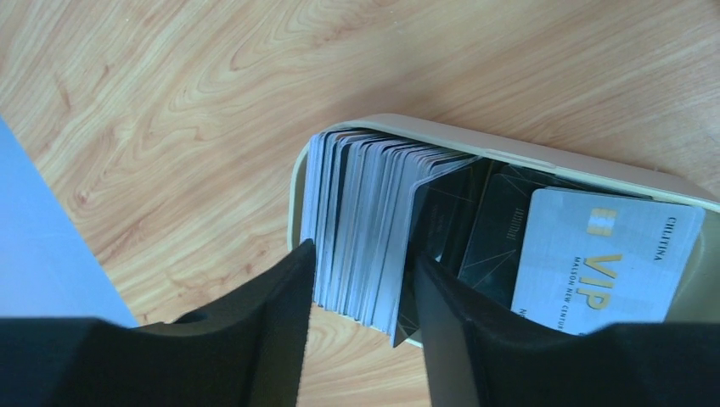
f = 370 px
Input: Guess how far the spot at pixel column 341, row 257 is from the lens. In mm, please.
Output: 153 mm
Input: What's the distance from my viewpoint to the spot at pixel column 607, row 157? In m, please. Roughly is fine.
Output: 0.16 m
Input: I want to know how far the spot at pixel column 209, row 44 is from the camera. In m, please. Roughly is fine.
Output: 0.22 m
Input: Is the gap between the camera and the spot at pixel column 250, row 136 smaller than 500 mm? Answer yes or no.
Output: Yes
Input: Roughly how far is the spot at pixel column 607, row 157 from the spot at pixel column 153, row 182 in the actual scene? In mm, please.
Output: 296 mm
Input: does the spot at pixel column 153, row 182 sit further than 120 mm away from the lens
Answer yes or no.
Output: Yes
